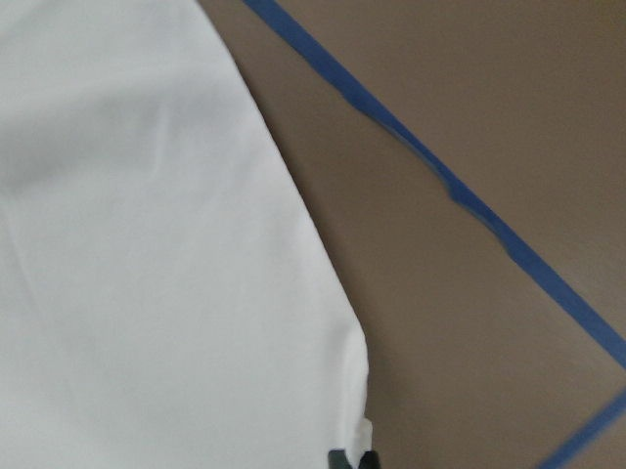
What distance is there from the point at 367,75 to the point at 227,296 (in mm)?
124

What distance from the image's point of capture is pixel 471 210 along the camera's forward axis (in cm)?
21.5

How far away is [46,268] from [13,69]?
9.3cm

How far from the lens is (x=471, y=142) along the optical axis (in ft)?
0.693

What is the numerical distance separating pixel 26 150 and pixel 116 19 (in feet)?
0.239

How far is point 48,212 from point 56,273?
3.0cm

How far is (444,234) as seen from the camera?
0.712 ft

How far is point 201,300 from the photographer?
0.724 ft

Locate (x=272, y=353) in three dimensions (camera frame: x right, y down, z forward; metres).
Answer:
(-0.021, 0.059, 0.223)

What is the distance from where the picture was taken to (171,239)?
0.217 m

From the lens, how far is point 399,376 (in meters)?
0.226

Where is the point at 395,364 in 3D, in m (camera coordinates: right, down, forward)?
(0.040, 0.066, 0.225)

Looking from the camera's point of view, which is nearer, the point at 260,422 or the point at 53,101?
the point at 53,101

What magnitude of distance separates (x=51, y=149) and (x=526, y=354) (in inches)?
9.73

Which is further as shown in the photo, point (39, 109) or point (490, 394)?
point (490, 394)

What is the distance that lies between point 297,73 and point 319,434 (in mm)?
173

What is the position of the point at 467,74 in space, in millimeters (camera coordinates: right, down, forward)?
(70, -73, 207)

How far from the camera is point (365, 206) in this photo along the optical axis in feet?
0.707

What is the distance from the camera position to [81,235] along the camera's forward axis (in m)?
0.216

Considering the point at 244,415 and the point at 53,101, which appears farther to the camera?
the point at 244,415

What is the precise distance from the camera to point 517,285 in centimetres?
22.0
